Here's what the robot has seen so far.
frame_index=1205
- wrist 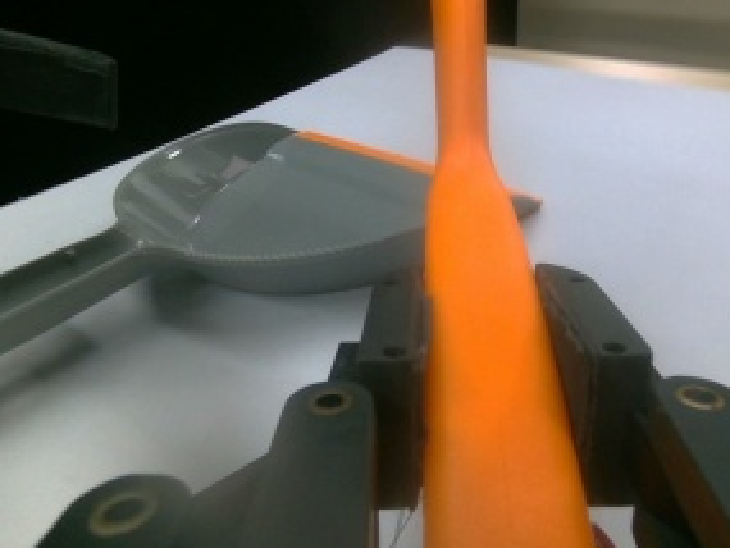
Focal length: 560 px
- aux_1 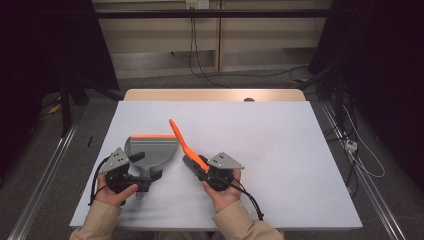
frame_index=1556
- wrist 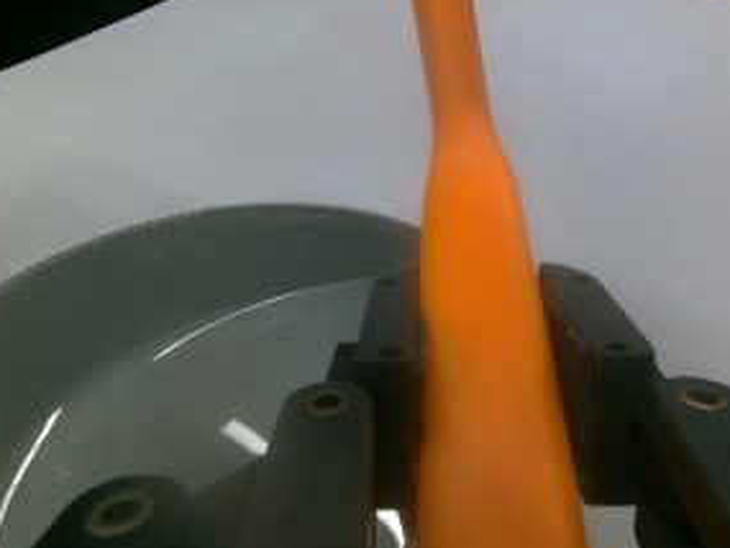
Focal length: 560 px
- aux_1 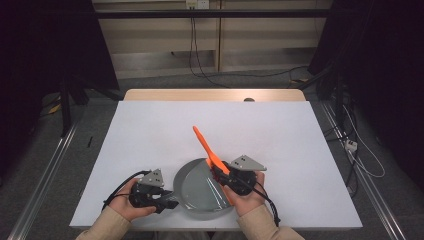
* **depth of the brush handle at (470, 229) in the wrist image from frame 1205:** 10.8cm
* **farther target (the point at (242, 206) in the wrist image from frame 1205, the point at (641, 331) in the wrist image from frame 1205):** The point at (242, 206) in the wrist image from frame 1205
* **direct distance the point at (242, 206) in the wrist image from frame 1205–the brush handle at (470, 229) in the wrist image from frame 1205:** 21.2cm
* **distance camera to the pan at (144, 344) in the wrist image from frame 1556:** 19.0cm
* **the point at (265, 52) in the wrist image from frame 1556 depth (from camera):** 35.8cm
